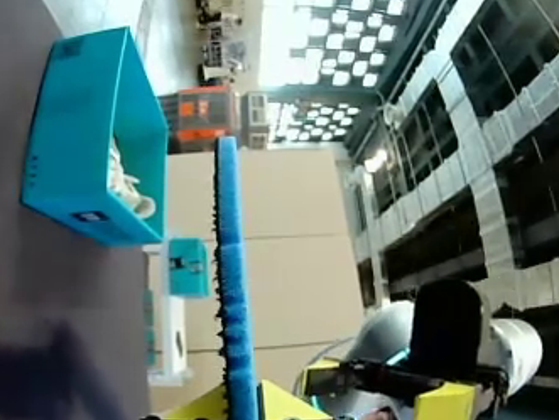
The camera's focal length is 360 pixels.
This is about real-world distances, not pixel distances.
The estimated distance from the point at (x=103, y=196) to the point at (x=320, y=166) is 2.56 m.
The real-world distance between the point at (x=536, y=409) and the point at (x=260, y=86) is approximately 8.59 m.
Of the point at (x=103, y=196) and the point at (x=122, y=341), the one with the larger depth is the point at (x=122, y=341).
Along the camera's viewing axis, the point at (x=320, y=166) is 2.90 m out.
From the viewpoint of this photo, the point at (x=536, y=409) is 3.69 m away.
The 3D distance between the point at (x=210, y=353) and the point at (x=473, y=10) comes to 6.63 m.
